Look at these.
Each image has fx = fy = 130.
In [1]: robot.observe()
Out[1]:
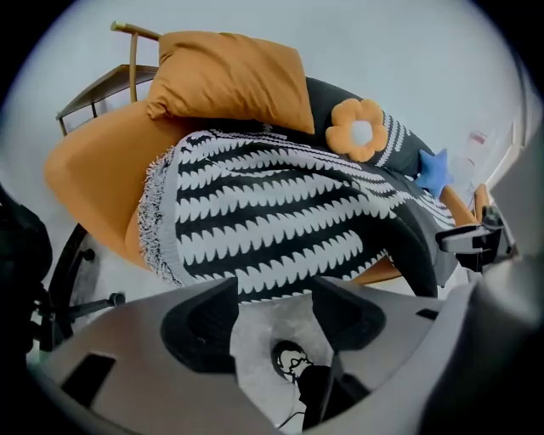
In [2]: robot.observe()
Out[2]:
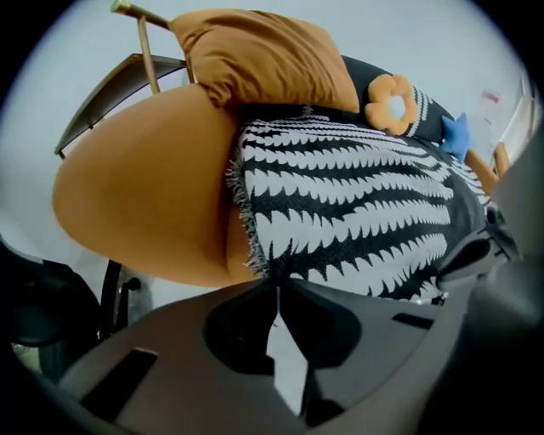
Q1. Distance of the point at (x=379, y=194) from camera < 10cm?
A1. no

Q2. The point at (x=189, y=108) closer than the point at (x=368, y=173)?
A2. yes

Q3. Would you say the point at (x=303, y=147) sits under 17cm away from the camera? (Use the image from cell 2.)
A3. no

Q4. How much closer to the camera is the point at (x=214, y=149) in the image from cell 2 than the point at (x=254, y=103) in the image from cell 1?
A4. 9.4cm

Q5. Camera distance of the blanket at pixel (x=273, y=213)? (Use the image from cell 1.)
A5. about 20.2cm

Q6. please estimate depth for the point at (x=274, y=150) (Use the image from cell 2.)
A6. about 21.4cm

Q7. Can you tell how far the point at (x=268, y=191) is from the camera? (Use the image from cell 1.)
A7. about 21.6cm

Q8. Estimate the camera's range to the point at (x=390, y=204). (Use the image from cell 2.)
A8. about 17.5cm

